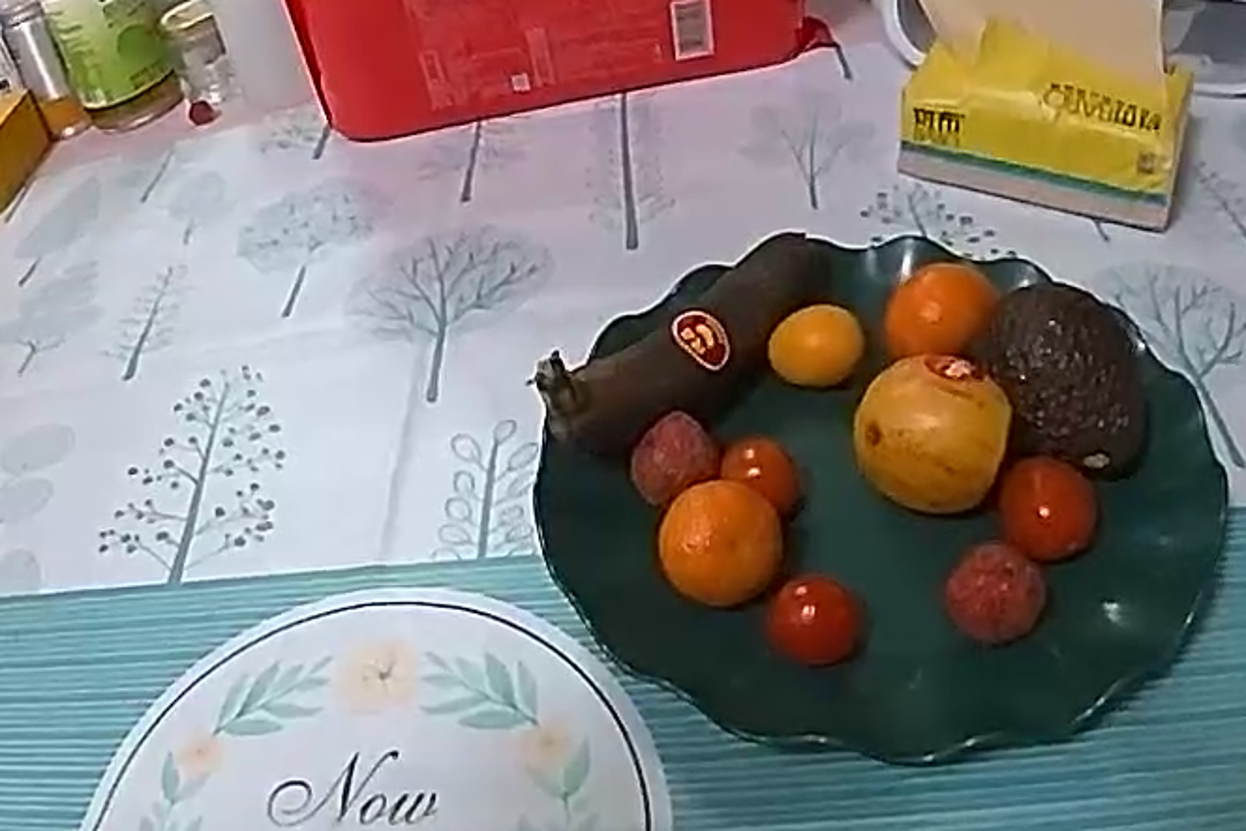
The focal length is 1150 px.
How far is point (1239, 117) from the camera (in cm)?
54.8
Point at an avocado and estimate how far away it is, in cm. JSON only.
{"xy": [1057, 347], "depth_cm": 36.5}
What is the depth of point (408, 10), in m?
0.540
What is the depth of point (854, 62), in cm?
61.2
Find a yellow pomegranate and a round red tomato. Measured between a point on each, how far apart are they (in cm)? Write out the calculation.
Yellow pomegranate: pixel (933, 424), depth ≈ 35.2 cm
Round red tomato: pixel (1048, 501), depth ≈ 35.8 cm
Difference across the image ≈ 4.6 cm
Depth difference = 35.8 - 35.2 = 0.6 cm
Distance = sqrt(difference across the image^2 + depth difference^2) = sqrt(4.6^2 + 0.6^2) = 4.6 cm
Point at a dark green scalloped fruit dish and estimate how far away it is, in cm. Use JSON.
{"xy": [922, 696], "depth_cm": 34.0}
